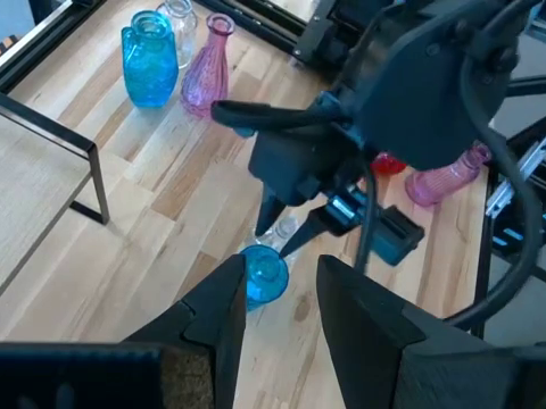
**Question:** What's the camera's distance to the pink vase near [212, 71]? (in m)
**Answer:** 0.491

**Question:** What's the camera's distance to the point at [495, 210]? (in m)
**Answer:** 0.661

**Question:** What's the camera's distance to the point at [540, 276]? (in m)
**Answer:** 1.809

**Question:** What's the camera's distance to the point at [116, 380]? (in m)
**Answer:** 0.035

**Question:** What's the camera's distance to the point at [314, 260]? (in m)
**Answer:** 0.514

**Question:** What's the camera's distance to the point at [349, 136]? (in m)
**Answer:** 0.246

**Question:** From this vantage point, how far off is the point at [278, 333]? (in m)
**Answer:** 0.457

